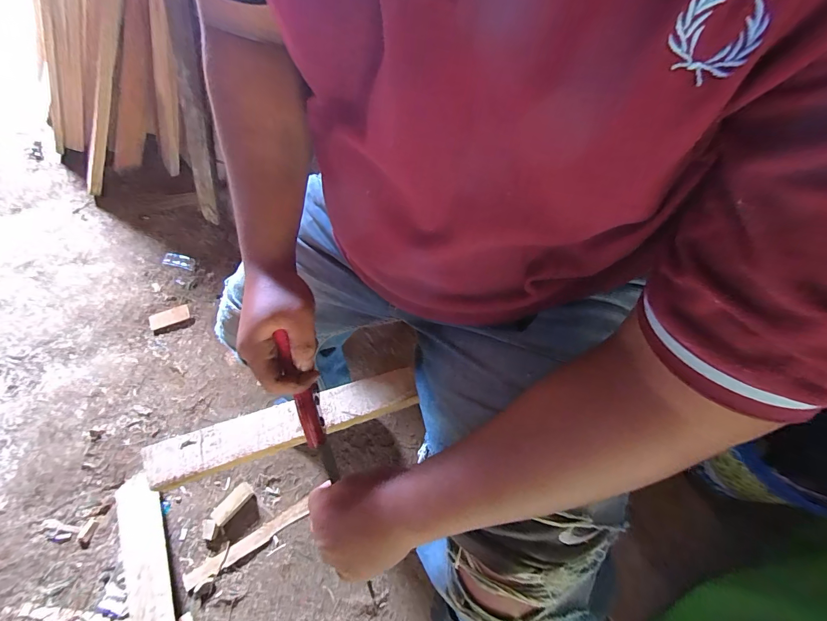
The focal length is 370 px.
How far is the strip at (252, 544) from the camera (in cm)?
96.8
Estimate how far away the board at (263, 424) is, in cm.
47.3
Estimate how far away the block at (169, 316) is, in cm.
122.4
